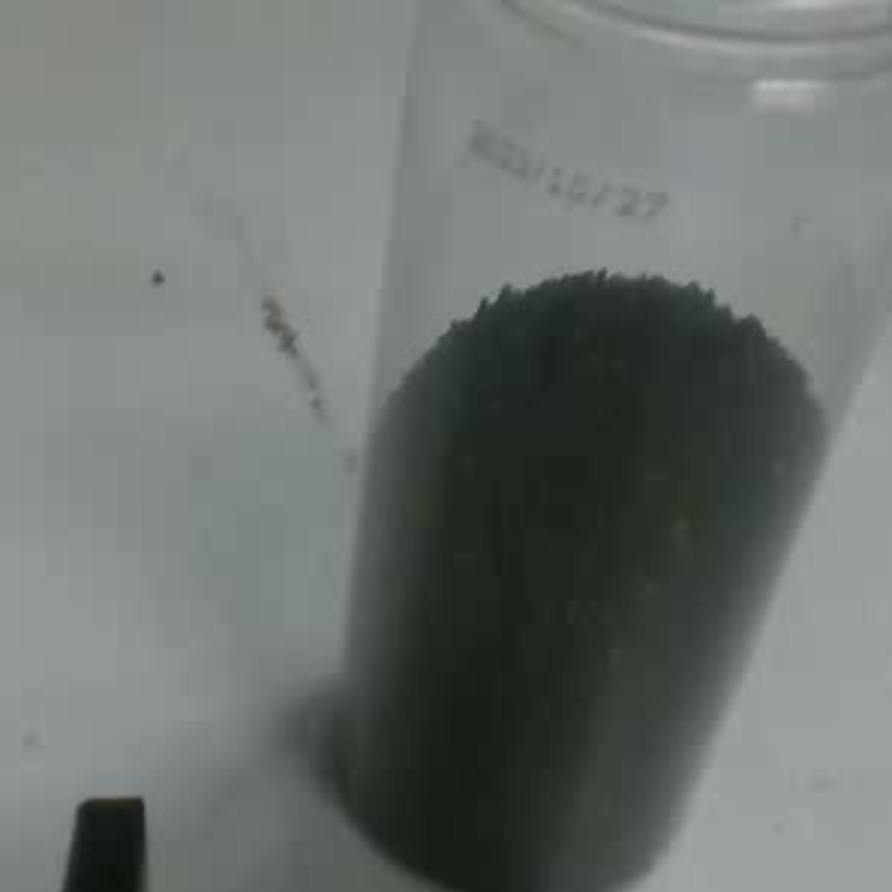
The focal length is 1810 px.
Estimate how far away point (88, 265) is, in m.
0.414
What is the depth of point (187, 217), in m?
0.426
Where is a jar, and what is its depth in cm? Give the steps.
Pixel: (641, 382)
Edge pixels: (385, 258), (859, 379)
Apparent size = √((859 − 385)² + (379 − 258)²) = 489 px
Real size ≈ 6.2 cm
Distance from the camera = focal length × real size ÷ apparent size = 1810 × 6.2 ÷ 489 = 22.9 cm
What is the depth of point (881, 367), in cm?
39.9
